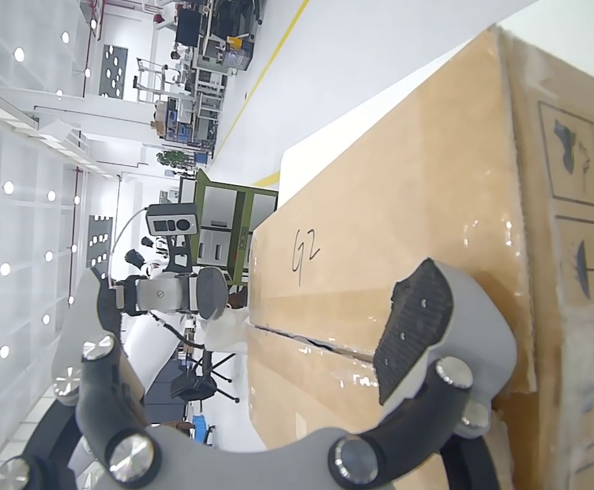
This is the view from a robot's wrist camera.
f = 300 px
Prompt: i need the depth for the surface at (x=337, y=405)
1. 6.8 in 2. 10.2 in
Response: 1

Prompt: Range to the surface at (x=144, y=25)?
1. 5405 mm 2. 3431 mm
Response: 1

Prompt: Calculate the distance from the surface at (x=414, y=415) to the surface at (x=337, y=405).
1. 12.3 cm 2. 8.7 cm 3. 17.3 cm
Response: 1

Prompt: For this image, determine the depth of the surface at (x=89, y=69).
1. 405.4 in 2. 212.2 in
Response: 2

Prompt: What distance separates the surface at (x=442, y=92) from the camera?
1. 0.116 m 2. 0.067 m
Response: 1

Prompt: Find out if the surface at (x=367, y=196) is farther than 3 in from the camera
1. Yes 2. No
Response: 1

